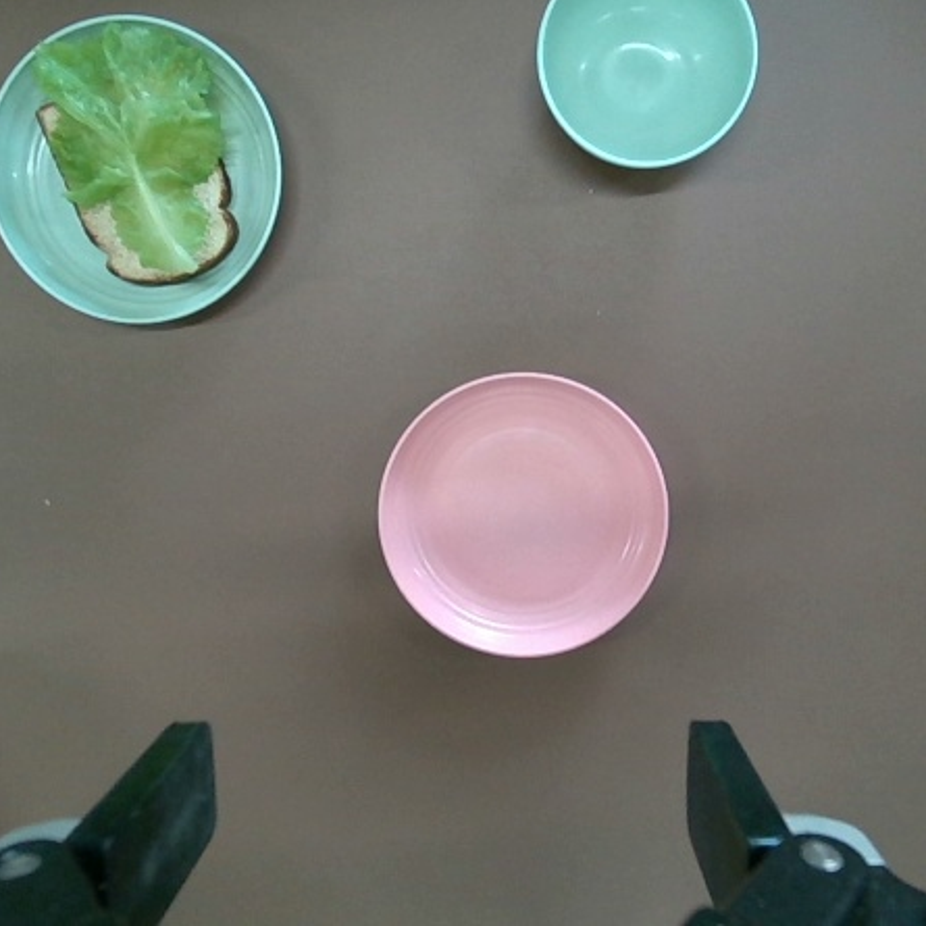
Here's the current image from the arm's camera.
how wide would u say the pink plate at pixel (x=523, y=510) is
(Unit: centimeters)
~19.6 cm
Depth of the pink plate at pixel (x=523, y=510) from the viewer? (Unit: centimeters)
~57.0 cm
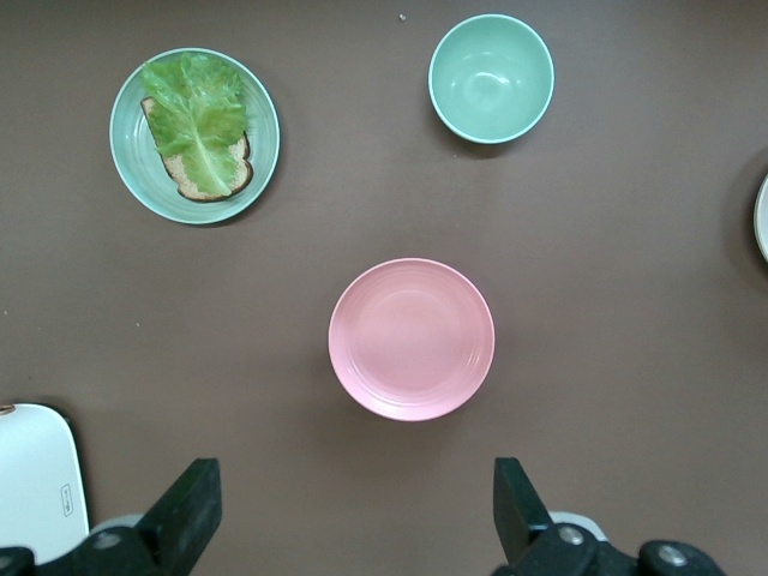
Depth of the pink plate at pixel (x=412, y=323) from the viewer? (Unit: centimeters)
~57.2 cm
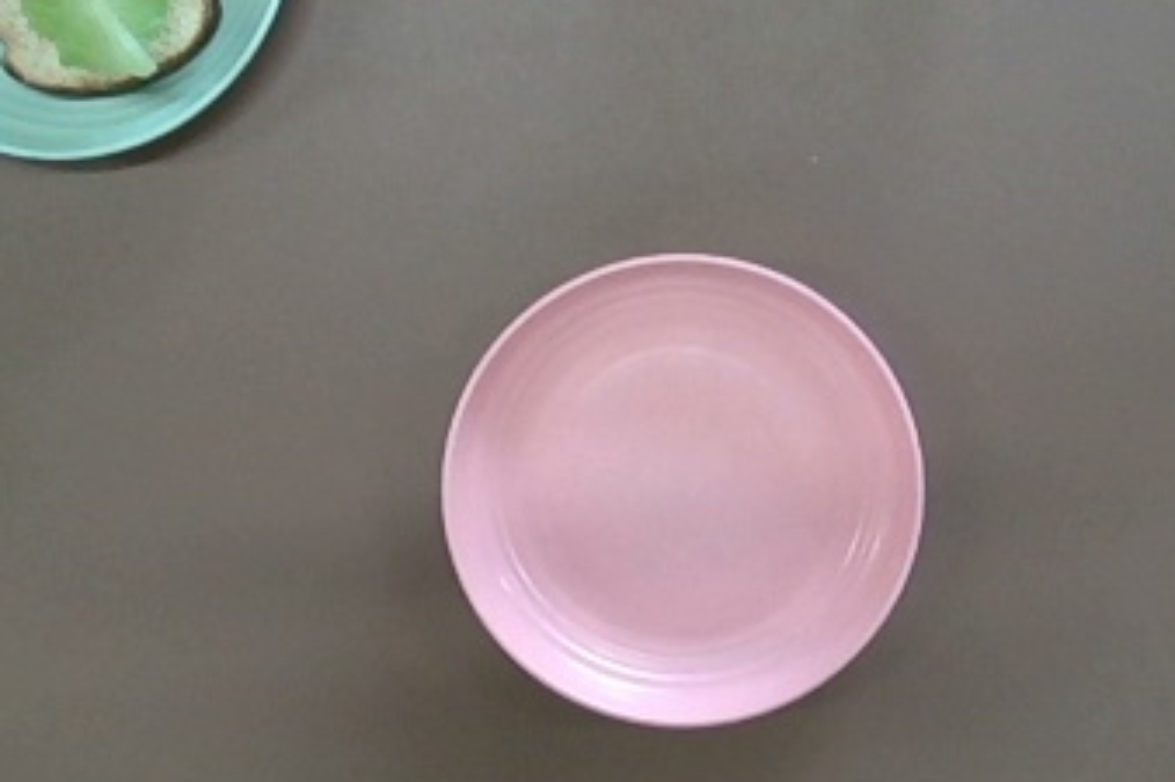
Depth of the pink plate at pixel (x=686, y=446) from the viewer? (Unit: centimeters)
~57.2 cm
